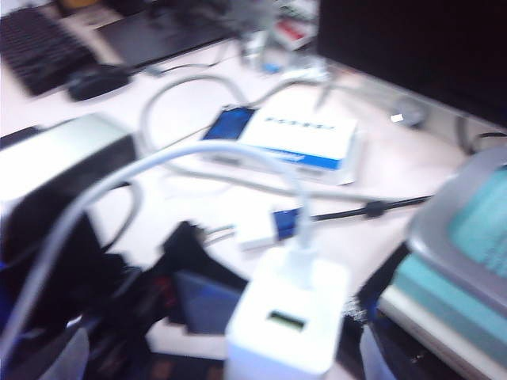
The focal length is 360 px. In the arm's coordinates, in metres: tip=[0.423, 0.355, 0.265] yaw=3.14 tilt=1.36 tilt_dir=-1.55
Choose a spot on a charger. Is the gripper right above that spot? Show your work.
Charger: at (289, 321)
Going straight down, the gripper lands at: (233, 355)
Offset right in the picture ≈ 0.017 m
Offset up in the picture ≈ 0.012 m
Picture right, in the arm's axes = (cos(yaw), sin(yaw)) = (cos(3.14), sin(3.14)) = (-1.000, 0.002)
Picture up, in the arm's axes = (-sin(yaw), cos(yaw)) = (-0.002, -1.000)
Move = offset right × picture right + offset up × picture up = 0.017 × (-1.000, 0.002) + 0.012 × (-0.002, -1.000) = (-0.017, -0.012) m
Target = tip + move = (0.423, 0.355) + (-0.017, -0.012) = (0.406, 0.343) m
Distance to move = √((-0.017)² + (-0.012)²) = 0.021 m
Lined up (within 0.02 m)? 0.021 ≥ 0.02, so no
